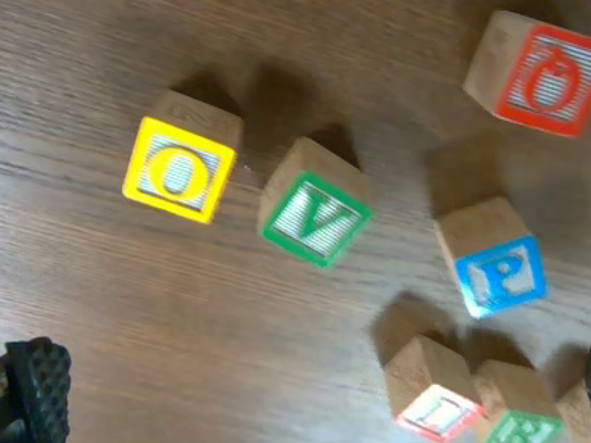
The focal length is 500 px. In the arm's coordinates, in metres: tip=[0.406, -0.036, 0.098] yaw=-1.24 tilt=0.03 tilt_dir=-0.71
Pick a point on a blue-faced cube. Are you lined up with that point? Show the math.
Blue-faced cube: pixel (489, 243)
Going straight down, the gripper lands at: (304, 191)
Gap right in the picture ~ 0.068 m
Gap up in the picture ~ -0.024 m
Picture right, in the arm's axes = (cos(yaw), sin(yaw)) = (cos(-1.24), sin(-1.24)) = (0.325, -0.946)
Picture up, in the arm's axes = (-sin(yaw), cos(yaw)) = (0.946, 0.325)
Move = gap right * picture right + gap up * picture up = 0.068 * (0.325, -0.946) + (-0.024) * (0.946, 0.325) = (-0.001, -0.072) m
Target = tip + move = (0.406, -0.036) + (-0.001, -0.072) = (0.405, -0.108) m
Length of the move = sqrt((-0.001)**2 + (-0.072)**2) = 0.072 m
Lined up (within 0.02 m)? 0.072 >= 0.02, so no
